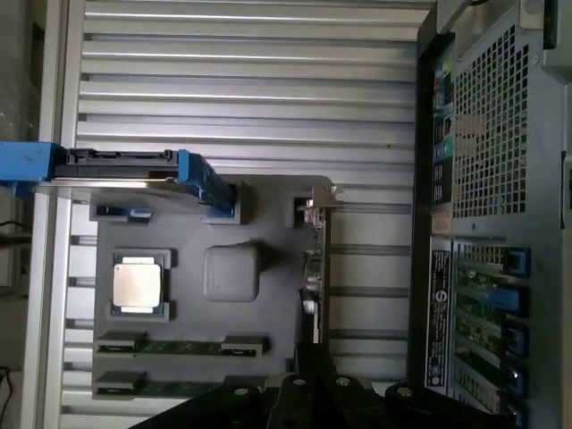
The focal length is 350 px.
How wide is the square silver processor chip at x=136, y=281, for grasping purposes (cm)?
4.2
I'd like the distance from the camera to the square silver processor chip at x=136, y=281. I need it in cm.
31.1
